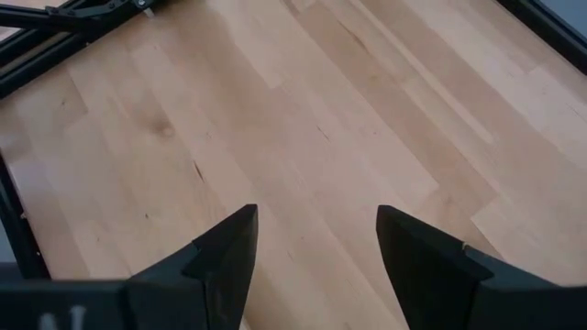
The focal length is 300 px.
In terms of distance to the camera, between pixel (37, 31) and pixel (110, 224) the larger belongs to pixel (37, 31).
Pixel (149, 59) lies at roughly 45 centimetres from the camera.
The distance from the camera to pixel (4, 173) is 43 centimetres.
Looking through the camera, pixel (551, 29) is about 39 centimetres away.
